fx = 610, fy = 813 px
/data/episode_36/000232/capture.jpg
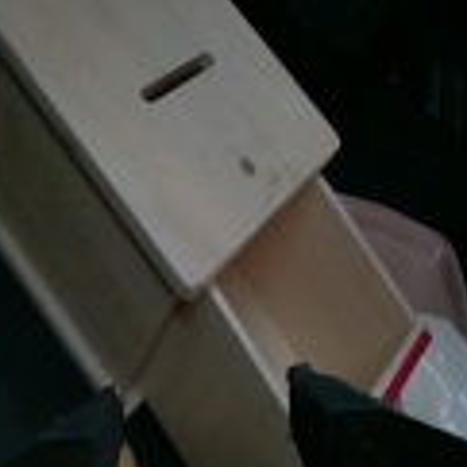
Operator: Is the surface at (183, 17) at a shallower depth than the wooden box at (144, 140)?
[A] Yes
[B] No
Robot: [B]
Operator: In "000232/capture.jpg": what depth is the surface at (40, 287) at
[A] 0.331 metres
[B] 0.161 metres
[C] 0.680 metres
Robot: [A]
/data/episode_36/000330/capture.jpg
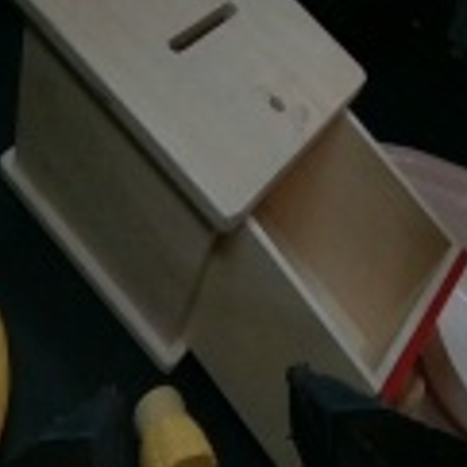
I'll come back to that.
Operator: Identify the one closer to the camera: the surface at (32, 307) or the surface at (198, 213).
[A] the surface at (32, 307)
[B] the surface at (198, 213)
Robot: [B]
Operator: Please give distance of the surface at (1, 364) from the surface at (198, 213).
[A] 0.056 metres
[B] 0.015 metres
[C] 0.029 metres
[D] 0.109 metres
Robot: [D]
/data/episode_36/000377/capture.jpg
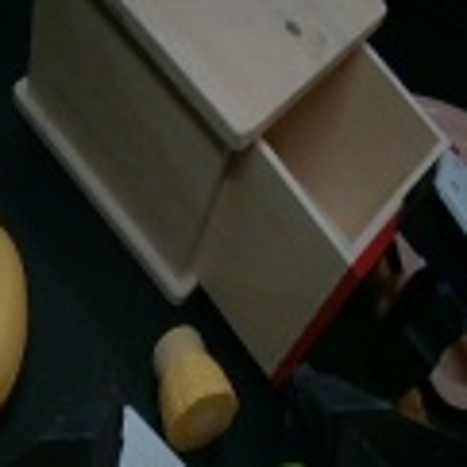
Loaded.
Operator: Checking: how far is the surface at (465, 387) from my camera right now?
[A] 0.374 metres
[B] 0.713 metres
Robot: [A]
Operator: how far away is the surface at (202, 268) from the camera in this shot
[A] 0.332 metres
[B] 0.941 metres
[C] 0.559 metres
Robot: [A]
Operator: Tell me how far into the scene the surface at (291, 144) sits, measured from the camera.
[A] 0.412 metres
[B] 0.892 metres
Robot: [A]
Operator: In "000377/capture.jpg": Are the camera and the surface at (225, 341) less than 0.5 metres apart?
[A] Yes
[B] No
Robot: [A]
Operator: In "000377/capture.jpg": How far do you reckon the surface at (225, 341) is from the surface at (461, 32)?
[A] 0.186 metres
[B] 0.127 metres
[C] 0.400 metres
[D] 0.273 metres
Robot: [C]
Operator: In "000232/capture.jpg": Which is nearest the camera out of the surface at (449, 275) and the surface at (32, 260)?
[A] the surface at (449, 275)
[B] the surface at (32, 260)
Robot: [B]
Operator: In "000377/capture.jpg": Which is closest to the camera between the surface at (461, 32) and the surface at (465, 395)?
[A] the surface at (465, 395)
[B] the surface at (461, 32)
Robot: [A]
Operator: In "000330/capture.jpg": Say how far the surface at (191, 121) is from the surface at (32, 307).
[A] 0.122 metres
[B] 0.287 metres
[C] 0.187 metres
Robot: [A]
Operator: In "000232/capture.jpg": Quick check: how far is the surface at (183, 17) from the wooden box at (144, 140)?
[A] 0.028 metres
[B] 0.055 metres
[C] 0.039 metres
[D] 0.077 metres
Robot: [D]
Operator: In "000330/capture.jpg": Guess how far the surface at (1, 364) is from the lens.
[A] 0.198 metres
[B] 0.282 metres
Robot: [B]
